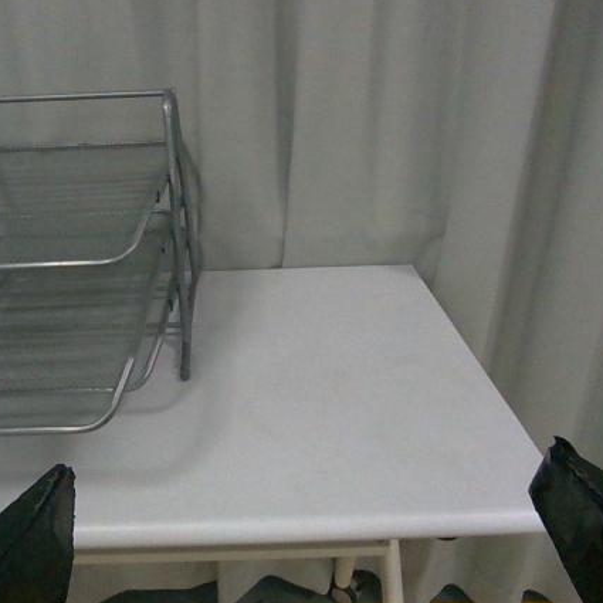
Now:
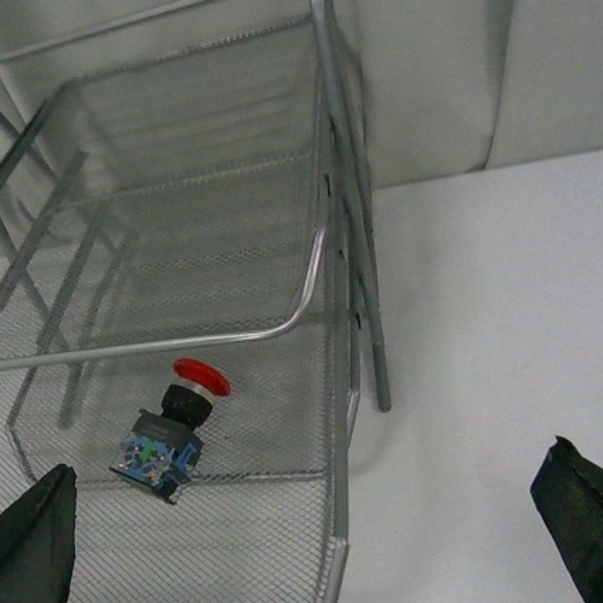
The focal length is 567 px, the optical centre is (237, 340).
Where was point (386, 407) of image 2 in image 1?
[185, 378]
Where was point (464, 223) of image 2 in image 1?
[260, 291]
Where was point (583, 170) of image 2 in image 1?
[340, 273]
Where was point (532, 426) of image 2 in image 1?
[281, 391]
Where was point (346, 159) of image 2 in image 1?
[174, 200]
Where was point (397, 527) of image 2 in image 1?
[180, 439]
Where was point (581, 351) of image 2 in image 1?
[319, 356]
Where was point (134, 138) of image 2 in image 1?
[31, 192]
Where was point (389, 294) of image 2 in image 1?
[201, 323]
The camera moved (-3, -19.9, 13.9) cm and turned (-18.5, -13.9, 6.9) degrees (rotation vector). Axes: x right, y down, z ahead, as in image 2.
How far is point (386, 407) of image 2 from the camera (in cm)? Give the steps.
Match in image 1: (185, 378)
Lens distortion: small
Without the rotation = (185, 378) rotated by (18.5, 13.9, -6.9) degrees = (318, 188)
Shift in y = 188 - 407 = -219 px
Pixels from centre = 188 - 340 = -152 px
Depth = (focal length * move down - pixels from centre * move ahead) / shift = (567 * (-19.9) - (-152) * 13.9) / (-219) = (-11283.3 - (-2112.8)) / (-219) = -9170.5 / (-219) = 41.9 cm
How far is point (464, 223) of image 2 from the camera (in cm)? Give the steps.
Match in image 1: (260, 291)
Lens distortion: small
Without the rotation = (260, 291) rotated by (18.5, 13.9, -6.9) degrees = (392, 75)
Shift in y = 75 - 223 = -148 px
Pixels from centre = 75 - 340 = -265 px
Depth = (focal length * move down - pixels from centre * move ahead) / shift = (567 * (-19.9) - (-265) * 13.9) / (-148) = (-11283.3 - (-3683.5)) / (-148) = -7599.8 / (-148) = 51.4 cm
